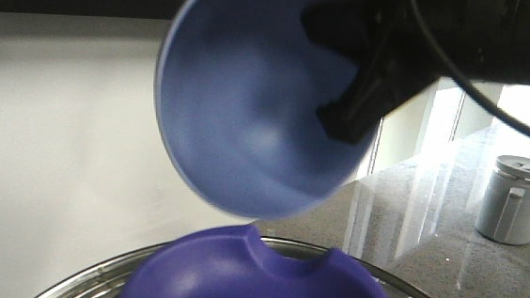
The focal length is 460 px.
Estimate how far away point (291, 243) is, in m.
0.20
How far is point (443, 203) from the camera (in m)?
0.85
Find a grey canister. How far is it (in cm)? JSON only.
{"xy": [520, 185], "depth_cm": 69.1}
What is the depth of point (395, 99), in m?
0.24
